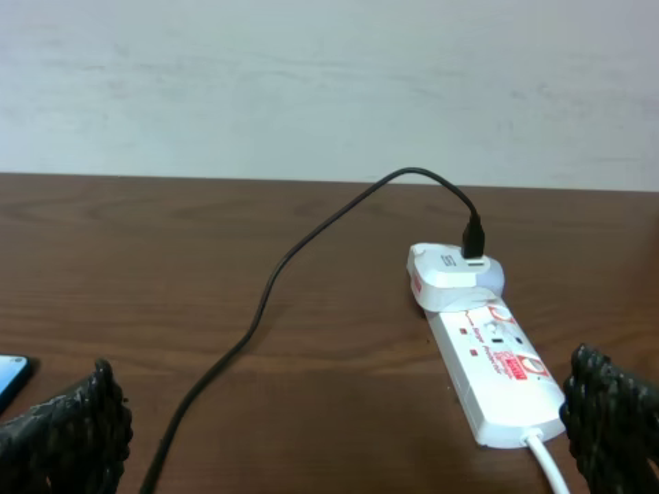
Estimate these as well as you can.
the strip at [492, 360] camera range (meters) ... 0.307
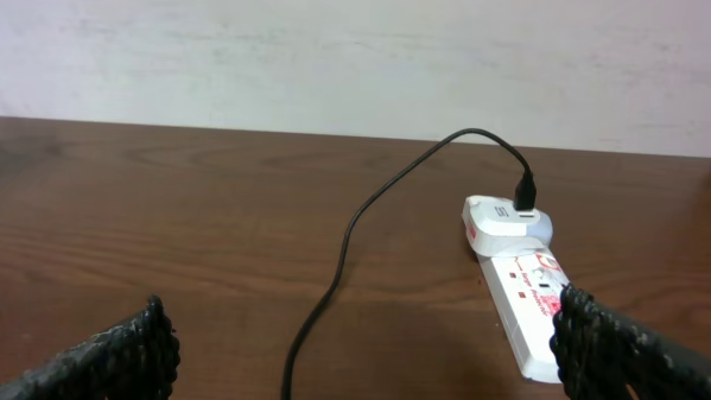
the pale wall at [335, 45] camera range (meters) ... 0.542
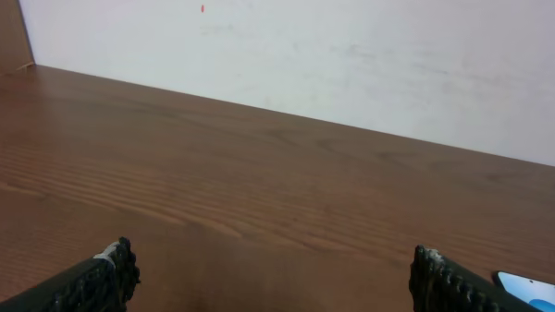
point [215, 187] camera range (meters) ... 0.383
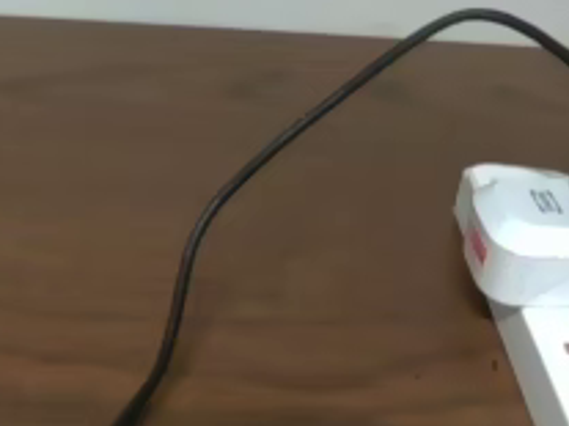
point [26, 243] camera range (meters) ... 0.392
